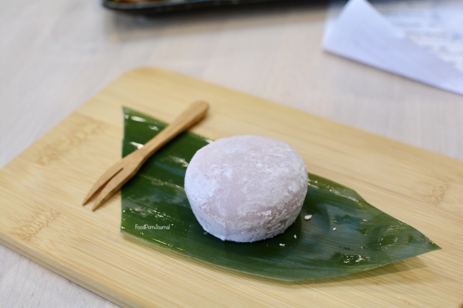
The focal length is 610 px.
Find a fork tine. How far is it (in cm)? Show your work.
Pixel: (103, 181)
Endpoints: (82, 204), (120, 162)
Span in pixels = √((120 − 82)² + (204 − 162)²) = 57 px
Physical span ≈ 2.7 cm
Depth = focal length × physical span / span in pixels = 610 × 2.7 / 57 = 28.9 cm
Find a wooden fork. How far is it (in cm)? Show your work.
Pixel: (143, 155)
Endpoints: (83, 204), (206, 103)
Span in pixels = √((206 − 83)² + (204 − 103)²) = 159 px
Physical span ≈ 7.9 cm
Depth = focal length × physical span / span in pixels = 610 × 7.9 / 159 = 30.3 cm
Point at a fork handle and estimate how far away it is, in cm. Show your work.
Pixel: (174, 129)
Endpoints: (139, 158), (206, 103)
Span in pixels = √((206 − 139)² + (158 − 103)²) = 87 px
Physical span ≈ 4.6 cm
Depth = focal length × physical span / span in pixels = 610 × 4.6 / 87 = 32.3 cm
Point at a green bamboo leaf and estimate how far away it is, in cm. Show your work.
Pixel: (276, 256)
Endpoints: (123, 187), (438, 247)
Span in pixels = √((438 − 123)² + (247 − 187)²) = 321 px
Physical span ≈ 14.2 cm
Depth = focal length × physical span / span in pixels = 610 × 14.2 / 321 = 27.0 cm
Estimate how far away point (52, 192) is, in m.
0.29
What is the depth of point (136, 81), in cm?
35.3
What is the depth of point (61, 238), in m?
0.27
